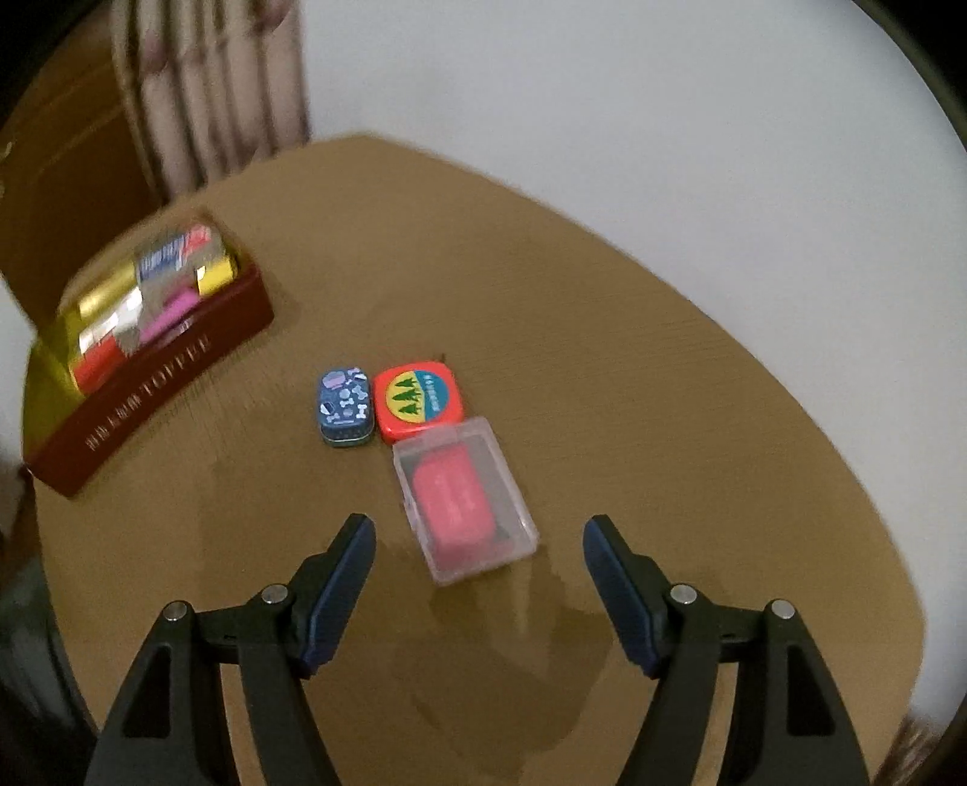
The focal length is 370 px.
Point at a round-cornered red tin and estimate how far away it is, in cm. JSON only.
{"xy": [419, 399], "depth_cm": 19.5}
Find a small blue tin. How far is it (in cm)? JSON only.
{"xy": [343, 407], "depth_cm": 18.6}
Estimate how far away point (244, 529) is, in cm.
16.6
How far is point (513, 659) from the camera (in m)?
0.15
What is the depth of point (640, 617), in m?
0.07
